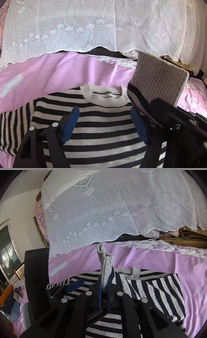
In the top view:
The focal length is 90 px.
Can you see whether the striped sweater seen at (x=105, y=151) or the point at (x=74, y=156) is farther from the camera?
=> It would be the striped sweater seen at (x=105, y=151).
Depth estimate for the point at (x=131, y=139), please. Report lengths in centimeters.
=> 16.5 cm or so.
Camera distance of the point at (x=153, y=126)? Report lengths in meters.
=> Roughly 0.068 m.
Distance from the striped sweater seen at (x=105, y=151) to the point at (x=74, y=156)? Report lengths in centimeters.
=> About 6.5 cm.
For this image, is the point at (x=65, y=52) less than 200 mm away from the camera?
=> No.
